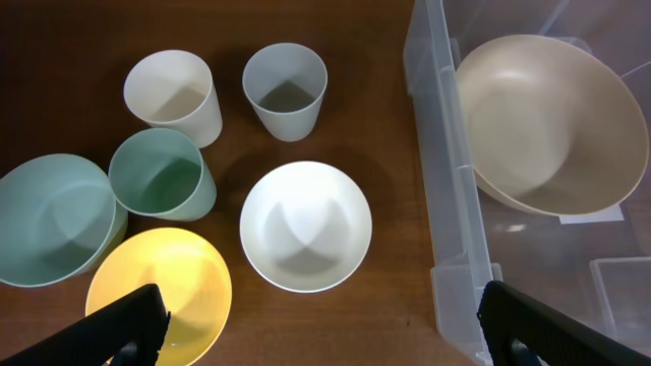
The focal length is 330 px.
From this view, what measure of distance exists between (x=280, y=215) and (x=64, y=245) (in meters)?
0.217

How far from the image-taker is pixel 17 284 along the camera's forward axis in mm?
272

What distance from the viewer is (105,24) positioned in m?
0.412

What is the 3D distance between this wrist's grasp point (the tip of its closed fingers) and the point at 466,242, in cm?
15.9

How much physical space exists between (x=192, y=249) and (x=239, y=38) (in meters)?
0.265

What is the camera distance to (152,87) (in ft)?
1.053

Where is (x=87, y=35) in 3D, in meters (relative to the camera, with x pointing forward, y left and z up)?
(0.406, 0.297, 0.185)

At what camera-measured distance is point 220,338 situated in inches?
12.23

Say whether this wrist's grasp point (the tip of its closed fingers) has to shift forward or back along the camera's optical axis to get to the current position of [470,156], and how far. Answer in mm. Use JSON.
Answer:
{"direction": "forward", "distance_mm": 135}

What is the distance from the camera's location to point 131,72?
0.968 feet

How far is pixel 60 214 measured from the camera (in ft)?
1.101

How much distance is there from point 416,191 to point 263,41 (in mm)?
264

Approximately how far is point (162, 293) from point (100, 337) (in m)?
0.282

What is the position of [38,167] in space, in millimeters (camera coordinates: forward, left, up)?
(309, 272, 16)

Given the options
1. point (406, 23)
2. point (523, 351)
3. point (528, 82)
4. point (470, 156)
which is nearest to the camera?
point (523, 351)

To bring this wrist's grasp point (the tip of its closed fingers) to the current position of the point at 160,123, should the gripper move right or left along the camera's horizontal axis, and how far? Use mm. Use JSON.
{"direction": "left", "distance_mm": 141}

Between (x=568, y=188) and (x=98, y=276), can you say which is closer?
(x=98, y=276)

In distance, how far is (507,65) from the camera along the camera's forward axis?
1.252 feet

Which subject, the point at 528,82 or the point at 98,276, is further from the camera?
the point at 528,82

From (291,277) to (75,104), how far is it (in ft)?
1.047

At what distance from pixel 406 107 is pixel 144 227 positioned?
0.319 meters

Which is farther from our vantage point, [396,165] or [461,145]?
[396,165]

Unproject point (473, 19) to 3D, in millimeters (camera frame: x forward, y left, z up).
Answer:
(382, -171, 191)

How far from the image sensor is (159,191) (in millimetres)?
338

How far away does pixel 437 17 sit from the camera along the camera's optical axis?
0.266 metres

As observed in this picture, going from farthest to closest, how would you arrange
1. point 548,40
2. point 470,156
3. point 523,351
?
point 548,40 > point 470,156 > point 523,351

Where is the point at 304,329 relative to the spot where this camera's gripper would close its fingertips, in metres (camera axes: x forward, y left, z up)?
(0.221, 0.020, -0.106)
